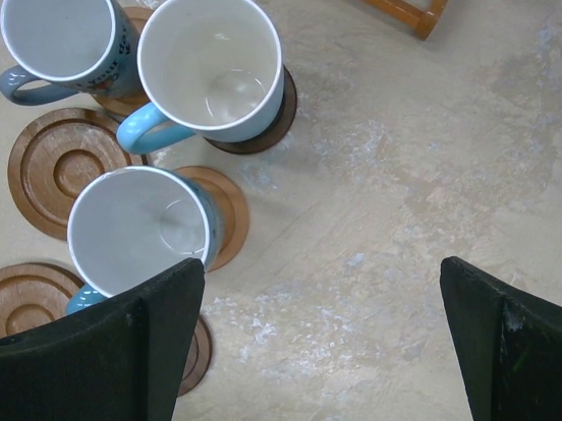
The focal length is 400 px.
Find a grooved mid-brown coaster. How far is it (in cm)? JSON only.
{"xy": [67, 147], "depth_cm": 32.4}
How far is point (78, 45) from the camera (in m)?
0.287
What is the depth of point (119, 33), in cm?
24.5
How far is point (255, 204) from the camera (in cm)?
34.2
